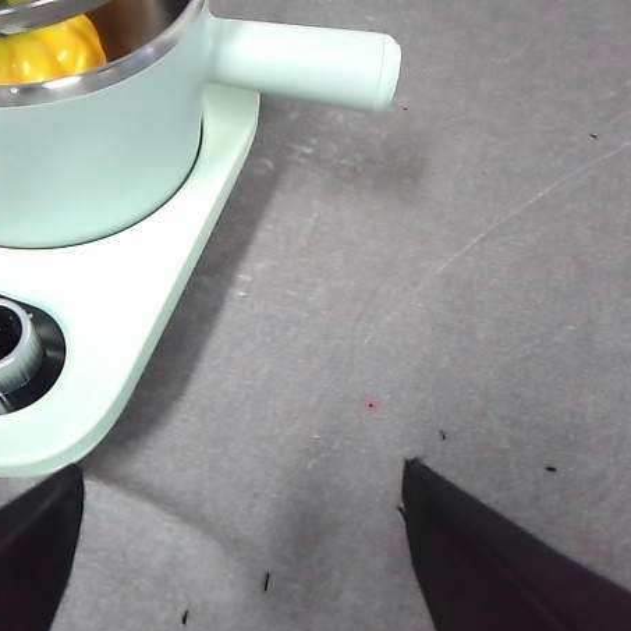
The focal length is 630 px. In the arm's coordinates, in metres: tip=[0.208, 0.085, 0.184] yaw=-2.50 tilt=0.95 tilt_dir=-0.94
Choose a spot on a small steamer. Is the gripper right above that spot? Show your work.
Small steamer: pixel (36, 138)
Going straight down, the gripper lands at: (237, 623)
Gap right in the picture ≈ -0.074 m
Gap up in the picture ≈ 0.139 m
Picture right, in the arm's axes = (cos(yaw), sin(yaw)) = (cos(-2.50), sin(-2.50)) = (-0.801, -0.598)
Picture up, in the arm's axes = (-sin(yaw), cos(yaw)) = (0.598, -0.801)
Move = gap right × picture right + gap up × picture up = -0.074 × (-0.801, -0.598) + 0.139 × (0.598, -0.801) = (0.142, -0.067) m
Target = tip + move = (0.208, 0.085) + (0.142, -0.067) = (0.350, 0.018) m
Length of the move = √(0.142² + (-0.067)²) = 0.157 m
Lined up (within 0.02 m)? 0.157 ≥ 0.02, so no
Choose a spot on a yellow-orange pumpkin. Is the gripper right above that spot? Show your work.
Yellow-orange pumpkin: pixel (14, 49)
Going straight down, the gripper lands at: (237, 623)
Gap right in the picture ≈ -0.097 m
Gap up in the picture ≈ 0.205 m
Picture right, in the arm's axes = (cos(yaw), sin(yaw)) = (cos(-2.50), sin(-2.50)) = (-0.801, -0.598)
Picture up, in the arm's axes = (-sin(yaw), cos(yaw)) = (0.598, -0.801)
Move = gap right × picture right + gap up × picture up = -0.097 × (-0.801, -0.598) + 0.205 × (0.598, -0.801) = (0.200, -0.106) m
Target = tip + move = (0.208, 0.085) + (0.200, -0.106) = (0.408, -0.021) m
Length of the move = √(0.200² + (-0.106)²) = 0.226 m
Lined up (within 0.02 m)? 0.226 ≥ 0.02, so no
